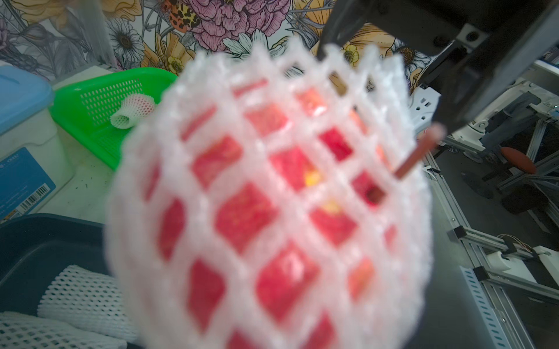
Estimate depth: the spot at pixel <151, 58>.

25.8 in

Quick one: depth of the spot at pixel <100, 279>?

10.9 in

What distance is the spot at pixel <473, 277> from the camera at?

20.3 in

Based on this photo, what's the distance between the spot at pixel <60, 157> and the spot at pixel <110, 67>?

18.6 in

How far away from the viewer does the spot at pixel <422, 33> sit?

5.0 in

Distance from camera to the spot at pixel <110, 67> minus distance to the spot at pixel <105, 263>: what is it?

13.3 in

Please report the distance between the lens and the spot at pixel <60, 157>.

13.2 in

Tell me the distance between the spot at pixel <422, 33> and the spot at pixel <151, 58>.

30.6 in

